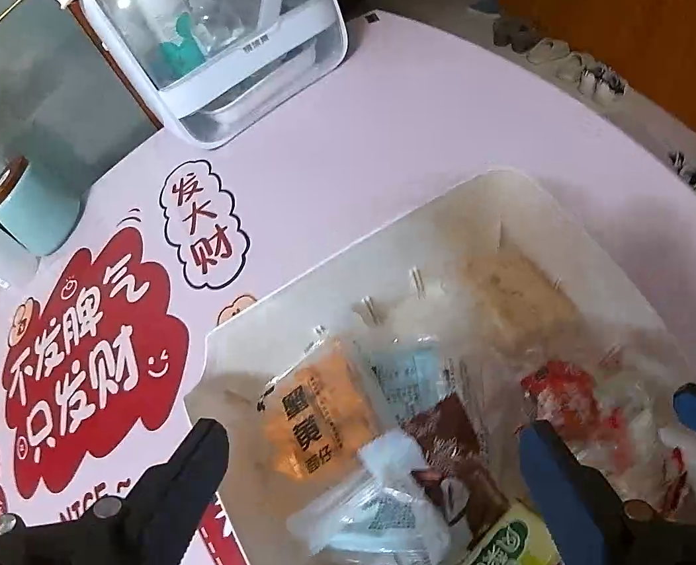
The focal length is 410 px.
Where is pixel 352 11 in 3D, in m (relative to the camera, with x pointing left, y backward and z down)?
(-0.009, -2.181, -1.737)

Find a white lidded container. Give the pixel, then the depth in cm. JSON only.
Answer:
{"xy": [213, 20], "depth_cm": 37.0}

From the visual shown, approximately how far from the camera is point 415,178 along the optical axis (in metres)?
0.366

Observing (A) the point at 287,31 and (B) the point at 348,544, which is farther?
(A) the point at 287,31

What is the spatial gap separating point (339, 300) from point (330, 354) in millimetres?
39

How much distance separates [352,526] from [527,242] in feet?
0.697

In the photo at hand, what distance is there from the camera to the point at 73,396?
1.175 feet

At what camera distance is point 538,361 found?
213 millimetres

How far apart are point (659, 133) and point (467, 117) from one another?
140.3 cm

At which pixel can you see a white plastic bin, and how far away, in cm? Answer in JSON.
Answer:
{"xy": [504, 186], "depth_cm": 23.9}

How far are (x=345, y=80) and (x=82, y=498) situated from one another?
0.564m

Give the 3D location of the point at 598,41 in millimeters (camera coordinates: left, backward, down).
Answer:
(-1066, -1300, -1092)

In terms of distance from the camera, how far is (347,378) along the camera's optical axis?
22.4 centimetres

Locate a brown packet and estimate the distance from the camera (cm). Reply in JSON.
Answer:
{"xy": [454, 456], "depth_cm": 17.3}

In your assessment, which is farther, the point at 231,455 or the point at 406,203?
the point at 406,203

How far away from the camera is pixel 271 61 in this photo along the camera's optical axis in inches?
16.30

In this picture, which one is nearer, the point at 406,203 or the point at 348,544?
the point at 348,544

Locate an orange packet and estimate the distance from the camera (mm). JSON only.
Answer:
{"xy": [315, 417], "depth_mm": 218}

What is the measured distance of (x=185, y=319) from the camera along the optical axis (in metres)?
0.359

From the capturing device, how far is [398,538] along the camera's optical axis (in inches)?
7.15

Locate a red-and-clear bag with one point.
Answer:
[590,417]

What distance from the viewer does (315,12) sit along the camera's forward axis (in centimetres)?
40.8

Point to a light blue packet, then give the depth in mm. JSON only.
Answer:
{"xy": [385, 516], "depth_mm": 187}
